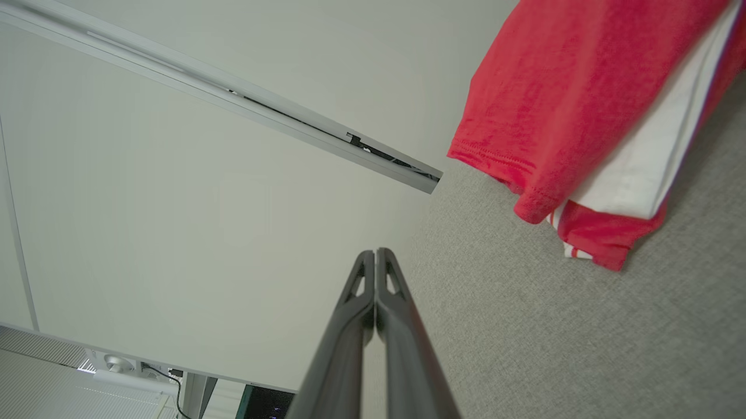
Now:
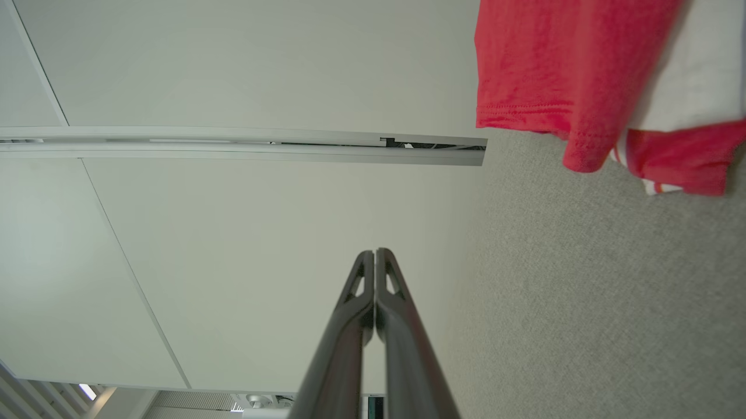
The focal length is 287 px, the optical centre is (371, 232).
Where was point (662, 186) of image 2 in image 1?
[578, 252]
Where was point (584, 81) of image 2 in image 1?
[552, 150]
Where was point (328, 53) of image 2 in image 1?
[325, 31]
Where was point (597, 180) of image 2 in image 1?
[528, 233]
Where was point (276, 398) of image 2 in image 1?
[141, 365]
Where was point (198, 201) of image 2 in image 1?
[123, 122]
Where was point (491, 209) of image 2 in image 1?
[430, 232]
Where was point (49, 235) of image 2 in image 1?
out of view
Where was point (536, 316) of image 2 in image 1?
[444, 335]
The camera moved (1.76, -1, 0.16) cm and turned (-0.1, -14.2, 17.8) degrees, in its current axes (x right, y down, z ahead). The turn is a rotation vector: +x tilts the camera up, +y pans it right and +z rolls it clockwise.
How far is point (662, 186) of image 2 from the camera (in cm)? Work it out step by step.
Same point in image 1: (578, 252)
Lens distortion: too large to triangulate
Depth ≈ 13.1 cm
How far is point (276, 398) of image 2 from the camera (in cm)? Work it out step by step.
Same point in image 1: (141, 365)
Lens distortion: small
Corrected for the turn = (141, 365) rotated by (0.1, 14.2, -17.8) degrees = (282, 393)
Shift in x = 282 - 276 = 6 px, too small to triangulate
Depth ≈ 161.0 cm
